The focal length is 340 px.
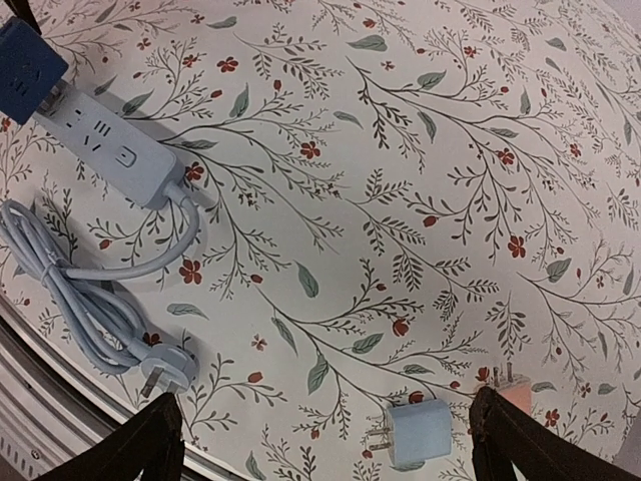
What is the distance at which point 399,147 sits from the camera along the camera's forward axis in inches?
9.79

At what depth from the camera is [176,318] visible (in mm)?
226

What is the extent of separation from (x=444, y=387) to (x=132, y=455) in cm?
22.4

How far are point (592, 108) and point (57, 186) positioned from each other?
20.75 inches

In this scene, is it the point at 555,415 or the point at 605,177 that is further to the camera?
the point at 605,177

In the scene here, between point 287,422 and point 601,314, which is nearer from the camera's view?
point 287,422

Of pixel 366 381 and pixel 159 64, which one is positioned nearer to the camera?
pixel 366 381

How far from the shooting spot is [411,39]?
0.860 ft

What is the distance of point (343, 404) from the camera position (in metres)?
0.225

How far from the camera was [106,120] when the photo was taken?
0.698ft

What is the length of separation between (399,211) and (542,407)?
215 mm

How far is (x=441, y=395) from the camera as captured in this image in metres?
0.229

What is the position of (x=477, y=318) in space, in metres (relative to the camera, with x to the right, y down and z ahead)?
(0.118, 0.060, 0.237)

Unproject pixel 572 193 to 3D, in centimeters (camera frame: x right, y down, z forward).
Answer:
(22.9, -4.1, 25.3)

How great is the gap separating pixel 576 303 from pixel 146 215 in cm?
36.5

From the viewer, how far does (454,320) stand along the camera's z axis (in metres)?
0.236

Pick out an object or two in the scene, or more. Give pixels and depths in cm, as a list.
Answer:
- flat wall plug (165, 376): 20.4 cm
- pink charger (511, 386): 21.0 cm
- light blue charger (419, 433): 20.0 cm

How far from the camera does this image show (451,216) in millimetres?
244
